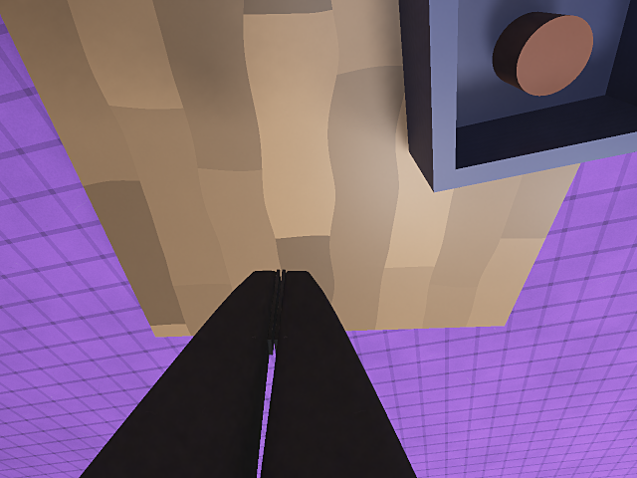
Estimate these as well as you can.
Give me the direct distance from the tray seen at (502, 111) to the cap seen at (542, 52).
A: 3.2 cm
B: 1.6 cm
A
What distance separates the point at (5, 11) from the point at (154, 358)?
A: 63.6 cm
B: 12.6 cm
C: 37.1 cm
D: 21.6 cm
D
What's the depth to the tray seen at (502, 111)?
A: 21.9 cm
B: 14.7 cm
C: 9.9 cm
B
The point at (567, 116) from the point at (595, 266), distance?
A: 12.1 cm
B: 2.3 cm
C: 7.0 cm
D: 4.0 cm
A
